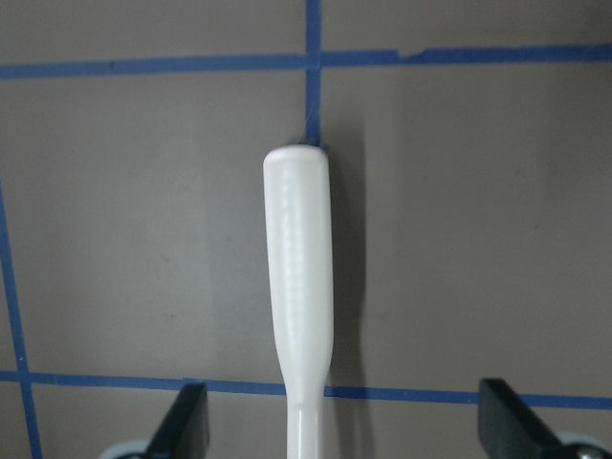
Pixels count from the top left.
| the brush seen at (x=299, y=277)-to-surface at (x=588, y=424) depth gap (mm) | 62 |
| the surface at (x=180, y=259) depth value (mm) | 327 |
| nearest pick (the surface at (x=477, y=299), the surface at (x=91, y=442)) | surface at (x=477, y=299) |
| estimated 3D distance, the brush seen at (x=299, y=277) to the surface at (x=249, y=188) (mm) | 83 |
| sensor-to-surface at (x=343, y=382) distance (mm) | 336 |
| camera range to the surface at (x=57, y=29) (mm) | 298 |
